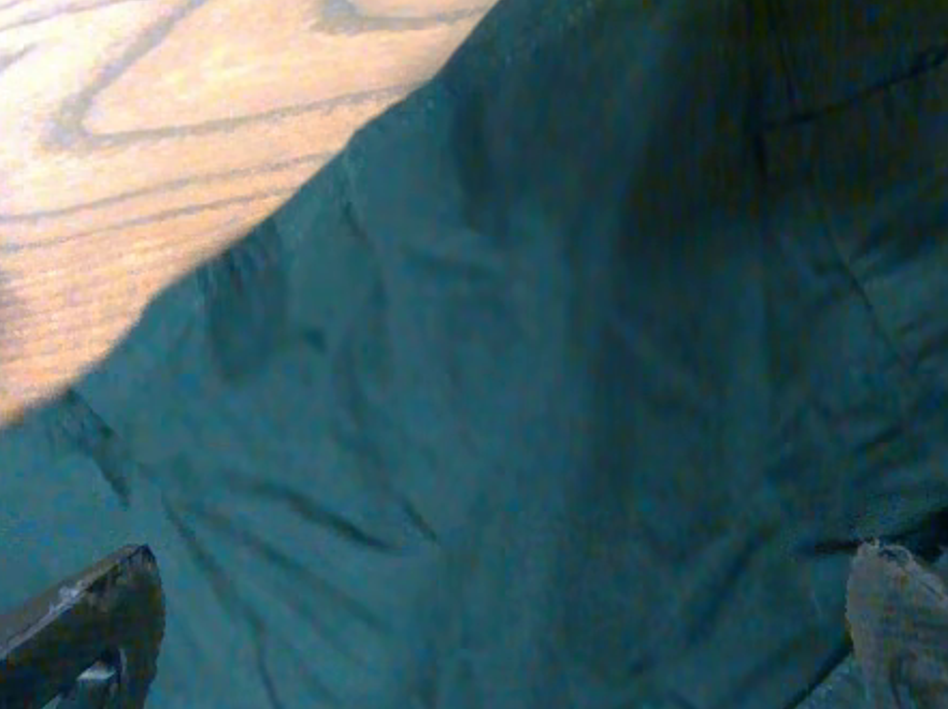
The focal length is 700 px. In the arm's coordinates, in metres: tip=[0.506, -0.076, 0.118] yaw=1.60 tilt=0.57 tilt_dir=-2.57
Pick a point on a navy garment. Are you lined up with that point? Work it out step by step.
Navy garment: at (641, 344)
Going straight down, the gripper lands at: (628, 482)
Offset right in the picture ~ 0.004 m
Offset up in the picture ~ 0.042 m
Picture right, in the arm's axes = (cos(yaw), sin(yaw)) = (cos(1.60), sin(1.60)) = (-0.029, 1.000)
Picture up, in the arm's axes = (-sin(yaw), cos(yaw)) = (-1.000, -0.029)
Move = offset right * picture right + offset up * picture up = 0.004 * (-0.029, 1.000) + 0.042 * (-1.000, -0.029) = (-0.042, 0.003) m
Goal = tip + move = (0.506, -0.076) + (-0.042, 0.003) = (0.464, -0.073) m
Distance to move = sqrt((-0.042)**2 + 0.003**2) = 0.042 m
Lined up (within 0.02 m)? 0.042 >= 0.02, so no
